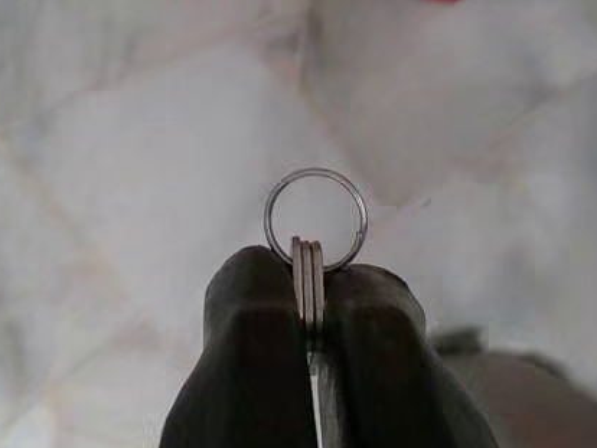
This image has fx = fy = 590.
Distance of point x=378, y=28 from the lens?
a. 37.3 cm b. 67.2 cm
b
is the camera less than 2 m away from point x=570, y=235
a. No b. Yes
b
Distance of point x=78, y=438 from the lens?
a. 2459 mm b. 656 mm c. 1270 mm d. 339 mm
b
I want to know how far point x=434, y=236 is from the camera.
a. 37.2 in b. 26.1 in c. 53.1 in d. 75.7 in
b
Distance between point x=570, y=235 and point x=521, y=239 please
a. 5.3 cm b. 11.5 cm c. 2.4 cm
a
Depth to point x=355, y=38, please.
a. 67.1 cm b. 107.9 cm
a
